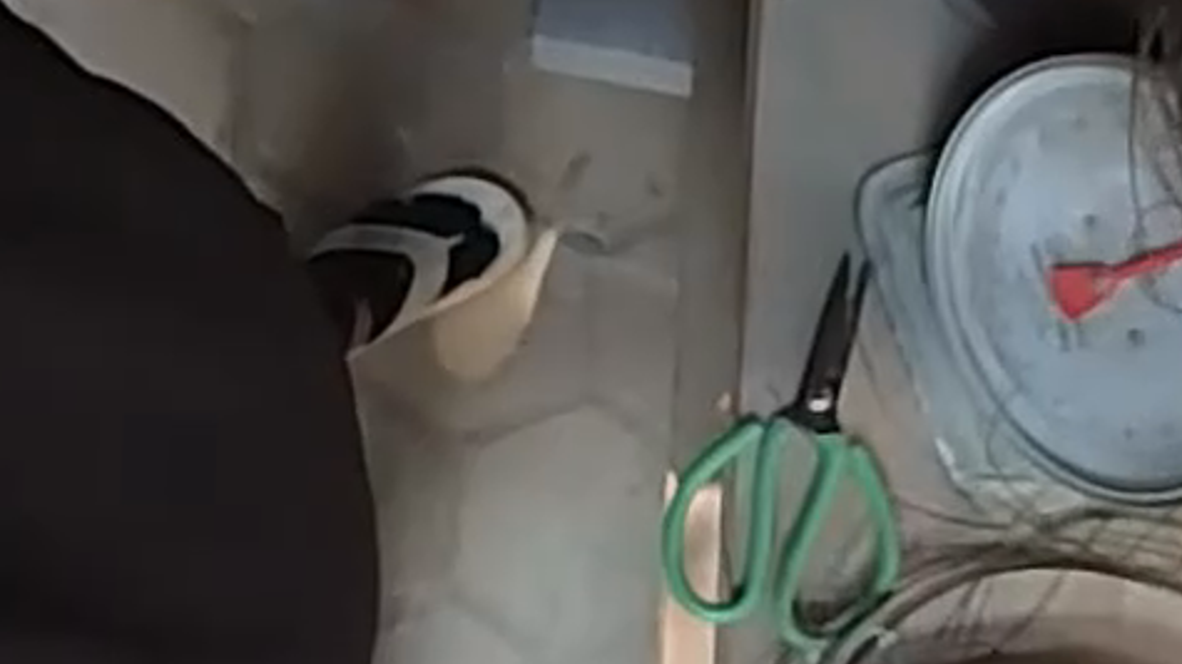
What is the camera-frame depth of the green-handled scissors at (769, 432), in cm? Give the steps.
Edge pixels: (868, 278), (661, 558)
True size across the line of sight ≈ 15.8 cm
Size in pixels = √((868 - 661)² + (558 - 278)²) = 348 px
Focal length ≈ 1710 px
Distance = focal length · true size / size in pixels = 1710 · 15.8 / 348 = 77.6 cm
